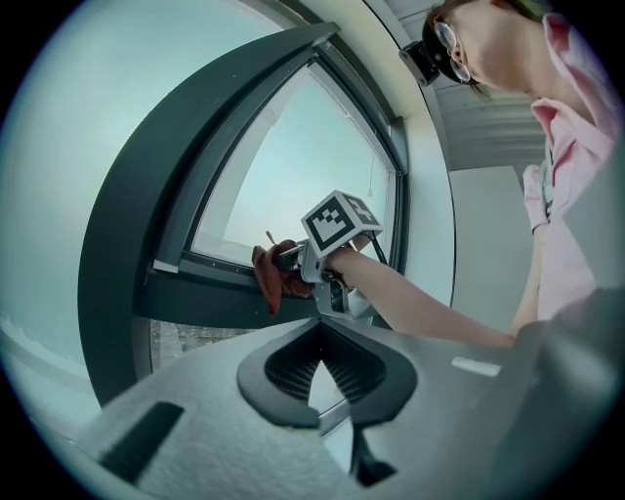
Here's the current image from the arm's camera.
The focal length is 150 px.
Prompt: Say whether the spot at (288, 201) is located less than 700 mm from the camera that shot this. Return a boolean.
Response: true

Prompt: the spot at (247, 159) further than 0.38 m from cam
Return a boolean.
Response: false

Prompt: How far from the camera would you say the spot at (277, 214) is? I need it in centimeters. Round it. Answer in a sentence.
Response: Seen from the camera, the spot at (277, 214) lies at a depth of 34 cm.

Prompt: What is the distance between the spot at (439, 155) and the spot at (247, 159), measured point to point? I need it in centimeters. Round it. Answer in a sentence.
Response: A straight line from the spot at (439, 155) to the spot at (247, 159) would be 116 cm long.

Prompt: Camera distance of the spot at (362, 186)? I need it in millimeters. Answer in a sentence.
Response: The estimated depth of the spot at (362, 186) from the camera is 621 mm.

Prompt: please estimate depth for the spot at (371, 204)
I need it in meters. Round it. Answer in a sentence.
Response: The z-distance from the camera to the spot at (371, 204) is 0.68 m.

